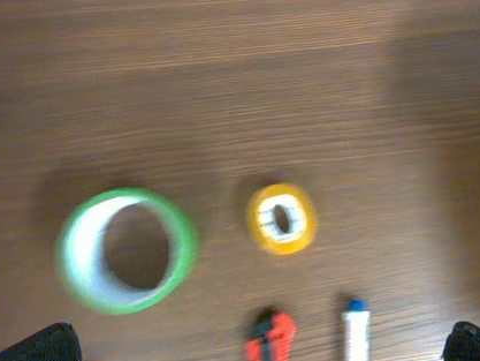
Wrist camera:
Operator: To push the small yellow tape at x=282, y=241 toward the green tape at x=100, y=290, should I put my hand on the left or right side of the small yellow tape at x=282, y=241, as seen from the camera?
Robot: Right
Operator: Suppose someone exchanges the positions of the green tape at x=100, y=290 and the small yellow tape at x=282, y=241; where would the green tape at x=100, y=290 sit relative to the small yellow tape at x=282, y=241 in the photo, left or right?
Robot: Right
